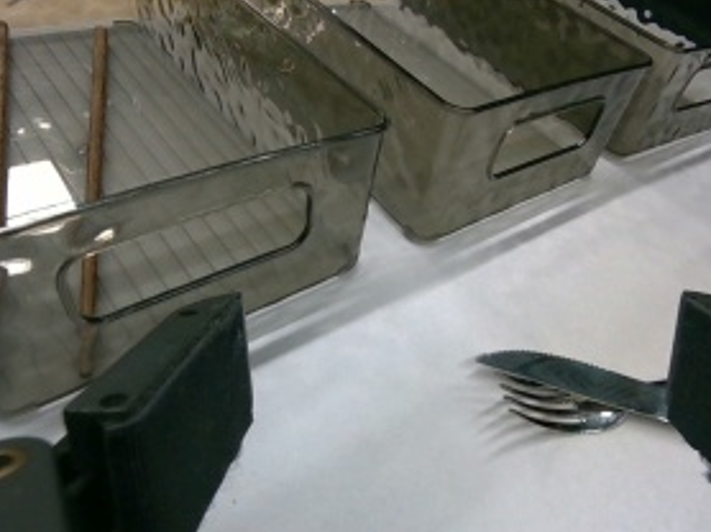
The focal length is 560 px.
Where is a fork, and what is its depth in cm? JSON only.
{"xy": [558, 410], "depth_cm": 22.3}
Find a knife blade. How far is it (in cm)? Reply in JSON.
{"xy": [609, 390], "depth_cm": 22.8}
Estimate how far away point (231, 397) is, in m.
0.090
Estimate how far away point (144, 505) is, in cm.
6.5
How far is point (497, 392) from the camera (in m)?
0.226
